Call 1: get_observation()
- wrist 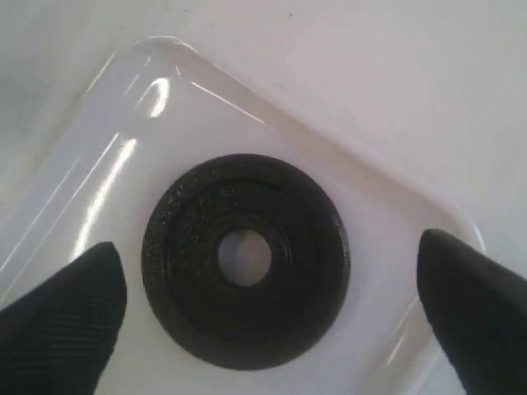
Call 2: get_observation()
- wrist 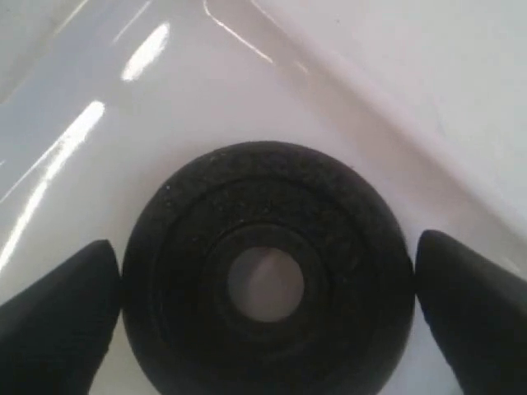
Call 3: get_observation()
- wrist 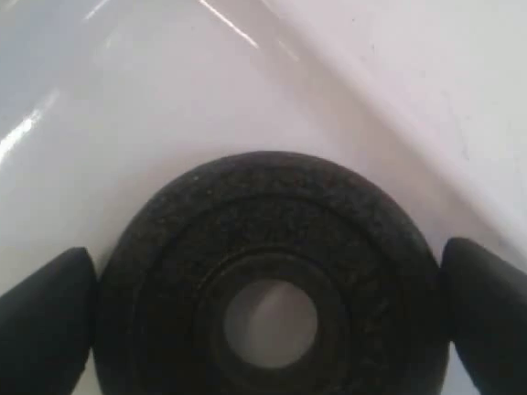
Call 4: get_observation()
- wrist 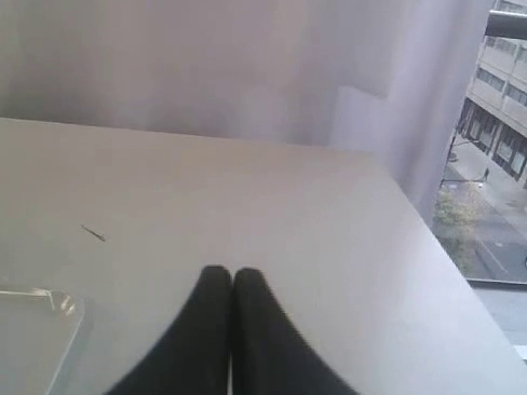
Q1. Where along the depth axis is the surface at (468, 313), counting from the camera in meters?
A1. About 0.458 metres

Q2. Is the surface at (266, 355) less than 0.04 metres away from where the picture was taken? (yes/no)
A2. No

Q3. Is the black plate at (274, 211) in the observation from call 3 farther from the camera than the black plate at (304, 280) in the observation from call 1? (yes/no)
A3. No

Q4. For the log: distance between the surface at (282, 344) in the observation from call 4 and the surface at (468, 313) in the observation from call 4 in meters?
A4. About 0.412 metres

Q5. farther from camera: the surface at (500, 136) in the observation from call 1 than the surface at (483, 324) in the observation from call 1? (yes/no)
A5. Yes

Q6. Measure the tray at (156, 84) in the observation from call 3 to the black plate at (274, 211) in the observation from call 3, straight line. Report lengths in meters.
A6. About 0.050 metres

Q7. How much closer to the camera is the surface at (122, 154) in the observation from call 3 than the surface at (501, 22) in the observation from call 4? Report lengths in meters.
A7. 1.068 metres

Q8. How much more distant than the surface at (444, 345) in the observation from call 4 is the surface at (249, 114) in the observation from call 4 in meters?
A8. About 0.339 metres

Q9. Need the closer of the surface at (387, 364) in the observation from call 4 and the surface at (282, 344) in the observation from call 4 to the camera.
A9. The surface at (282, 344) in the observation from call 4

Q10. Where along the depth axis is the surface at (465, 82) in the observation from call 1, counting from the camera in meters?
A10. About 0.190 metres

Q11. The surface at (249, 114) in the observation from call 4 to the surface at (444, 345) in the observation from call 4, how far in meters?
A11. About 0.438 metres

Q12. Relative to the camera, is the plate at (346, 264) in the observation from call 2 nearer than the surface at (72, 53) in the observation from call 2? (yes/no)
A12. Yes

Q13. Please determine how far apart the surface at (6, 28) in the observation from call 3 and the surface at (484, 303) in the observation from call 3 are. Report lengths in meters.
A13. About 0.137 metres

